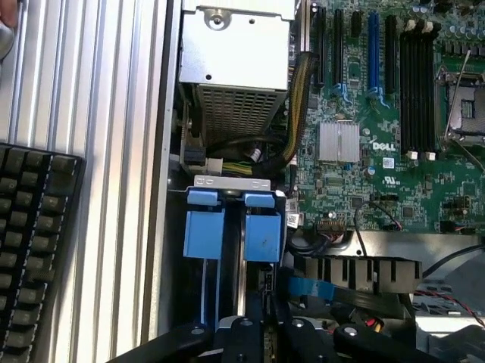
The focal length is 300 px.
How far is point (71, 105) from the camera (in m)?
0.324
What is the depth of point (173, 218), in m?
0.169
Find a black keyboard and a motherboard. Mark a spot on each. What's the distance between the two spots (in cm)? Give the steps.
Black keyboard: at (39, 179), depth ≈ 28.4 cm
Motherboard: at (395, 135), depth ≈ 32.5 cm
Offset across the image ≈ 36.6 cm
Depth offset = 32.5 - 28.4 = 4.1 cm
Distance = √(offset across the image² + depth offset²) = √(36.6² + 4.1²) = 36.8 cm
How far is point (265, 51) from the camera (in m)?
0.171
